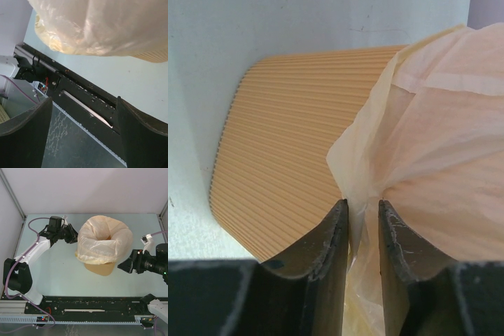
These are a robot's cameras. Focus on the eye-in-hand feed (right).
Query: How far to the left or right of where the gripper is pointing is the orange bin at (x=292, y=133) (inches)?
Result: Left 2.0in
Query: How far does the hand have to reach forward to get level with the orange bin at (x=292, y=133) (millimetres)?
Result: Approximately 78mm
